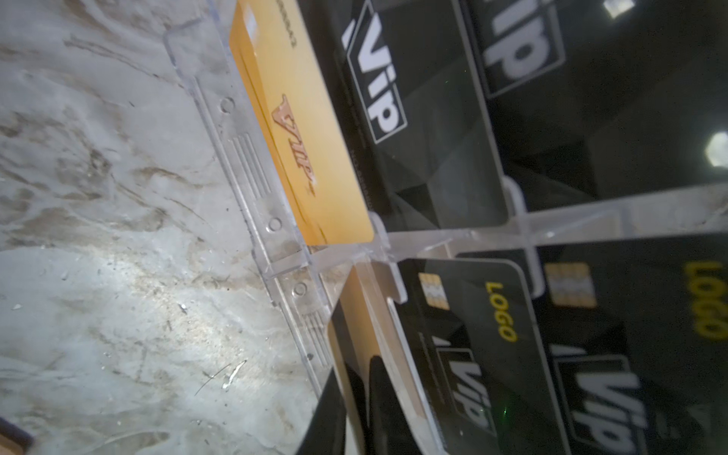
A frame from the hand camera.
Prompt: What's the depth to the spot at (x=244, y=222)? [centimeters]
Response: 13.8 centimeters.

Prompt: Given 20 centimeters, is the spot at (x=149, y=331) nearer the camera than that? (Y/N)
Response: Y.

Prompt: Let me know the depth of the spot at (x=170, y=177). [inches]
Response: 5.2 inches.

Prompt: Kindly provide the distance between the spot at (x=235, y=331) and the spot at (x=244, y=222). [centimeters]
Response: 5.8 centimeters.

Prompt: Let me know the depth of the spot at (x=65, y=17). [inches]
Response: 4.7 inches.

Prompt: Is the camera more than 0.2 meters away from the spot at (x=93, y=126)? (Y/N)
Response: N.

